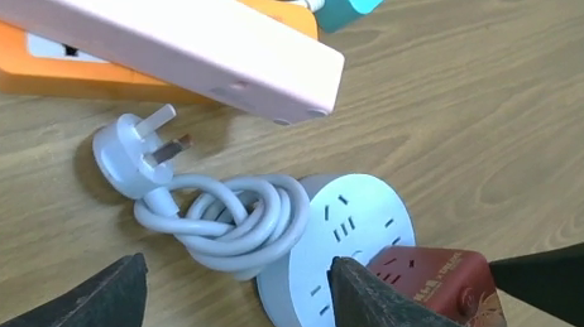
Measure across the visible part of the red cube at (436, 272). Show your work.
Actual size ≈ 6.2 cm
Edges: (387, 248), (499, 304)
Size in the image = √((499 - 387)² + (304 - 248)²) = 125 px
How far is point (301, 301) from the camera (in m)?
0.25
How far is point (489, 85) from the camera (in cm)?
38.9
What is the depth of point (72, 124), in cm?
22.9
